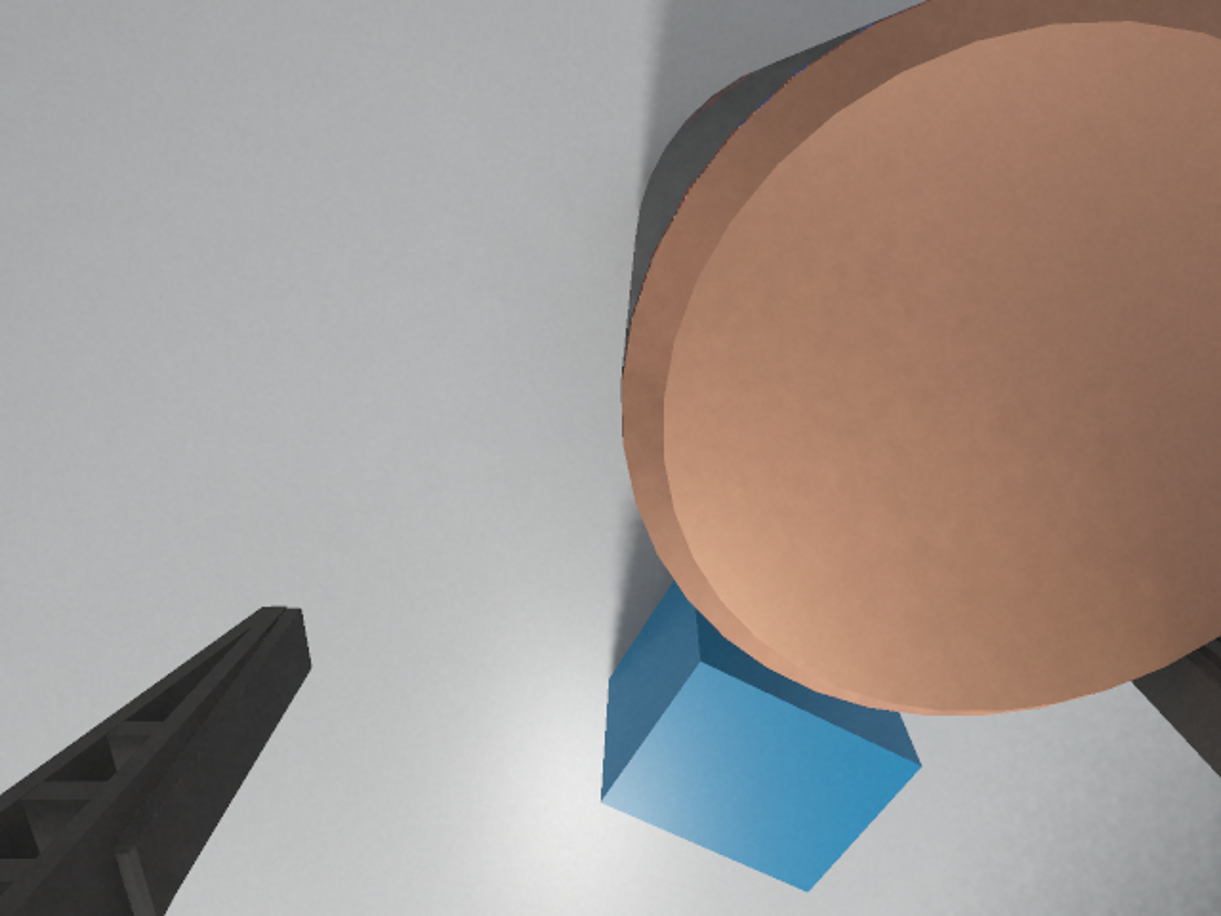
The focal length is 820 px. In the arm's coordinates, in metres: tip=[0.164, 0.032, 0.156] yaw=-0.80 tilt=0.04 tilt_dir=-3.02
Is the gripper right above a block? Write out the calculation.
Block: at (745, 750)
Where the gripper would land: (681, 402)
Offset right in the image ≈ 0.013 m
Offset up in the image ≈ -0.064 m
Image right, in the arm's axes = (cos(yaw), sin(yaw)) = (cos(-0.80), sin(-0.80)) = (0.697, -0.717)
Image up, in the arm's axes = (-sin(yaw), cos(yaw)) = (0.717, 0.697)
Move = offset right · image right + offset up · image up = 0.013 · (0.697, -0.717) + (-0.064) · (0.717, 0.697) = (-0.037, -0.054) m
New position = tip + move = (0.164, 0.032) + (-0.037, -0.054) = (0.127, -0.022) m
Length of the move = √((-0.037)² + (-0.054)²) = 0.065 m
Lined up (within 0.02 m)? 0.065 ≥ 0.02, so no
